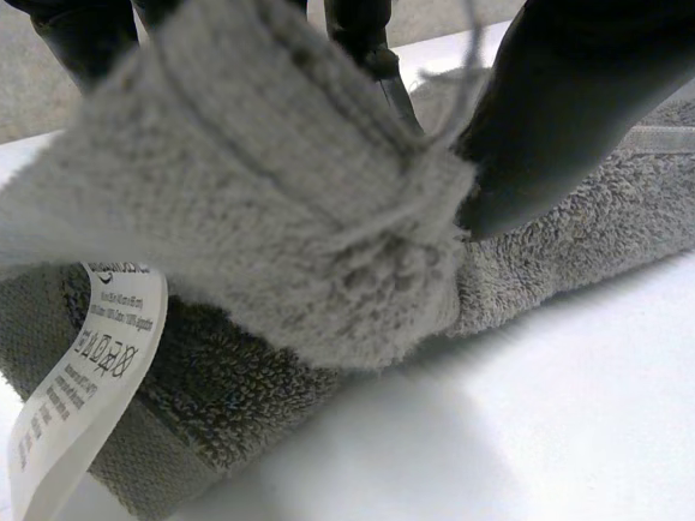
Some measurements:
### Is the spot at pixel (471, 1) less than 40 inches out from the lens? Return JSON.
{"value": true}

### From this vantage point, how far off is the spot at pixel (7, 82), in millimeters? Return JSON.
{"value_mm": 513}

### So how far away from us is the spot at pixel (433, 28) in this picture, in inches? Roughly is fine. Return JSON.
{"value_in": 30}

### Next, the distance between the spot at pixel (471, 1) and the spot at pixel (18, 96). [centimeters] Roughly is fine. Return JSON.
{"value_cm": 68}

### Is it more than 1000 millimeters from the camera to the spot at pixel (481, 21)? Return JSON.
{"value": false}

